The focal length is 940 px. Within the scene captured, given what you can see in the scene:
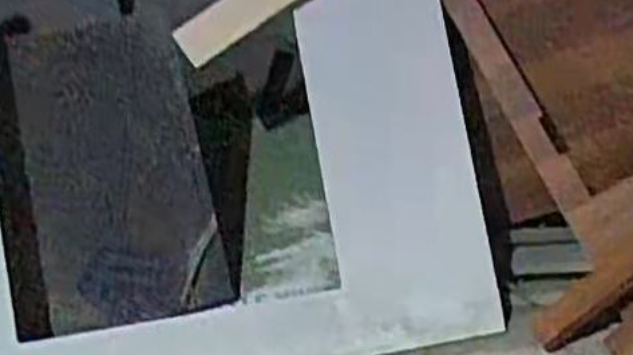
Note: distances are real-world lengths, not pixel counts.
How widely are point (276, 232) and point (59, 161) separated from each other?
11.35 inches

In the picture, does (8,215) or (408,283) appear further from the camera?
(408,283)

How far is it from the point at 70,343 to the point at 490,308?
21.17 inches

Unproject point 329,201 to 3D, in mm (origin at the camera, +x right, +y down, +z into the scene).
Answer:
(18, 32, 1255)

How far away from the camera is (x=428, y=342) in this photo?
1.17 meters

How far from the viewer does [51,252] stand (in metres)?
1.15

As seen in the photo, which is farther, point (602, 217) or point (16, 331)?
point (602, 217)

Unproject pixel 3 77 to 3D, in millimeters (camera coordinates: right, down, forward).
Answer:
(-349, -112, 1061)

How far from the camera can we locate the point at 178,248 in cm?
117.7

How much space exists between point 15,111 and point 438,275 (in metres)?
0.57

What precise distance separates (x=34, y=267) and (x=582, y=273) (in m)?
0.71

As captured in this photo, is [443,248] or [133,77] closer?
[133,77]

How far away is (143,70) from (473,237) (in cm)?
47.5

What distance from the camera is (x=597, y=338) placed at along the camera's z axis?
3.680 ft

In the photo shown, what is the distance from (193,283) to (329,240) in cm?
19.2

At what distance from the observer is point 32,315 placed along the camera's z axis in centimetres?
109.3

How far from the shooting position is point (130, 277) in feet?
3.84

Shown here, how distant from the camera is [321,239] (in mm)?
1249

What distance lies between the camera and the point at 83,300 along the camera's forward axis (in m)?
1.16

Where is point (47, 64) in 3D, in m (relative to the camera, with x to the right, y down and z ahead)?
(-0.315, -0.131, 1.113)

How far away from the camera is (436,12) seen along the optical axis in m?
1.16
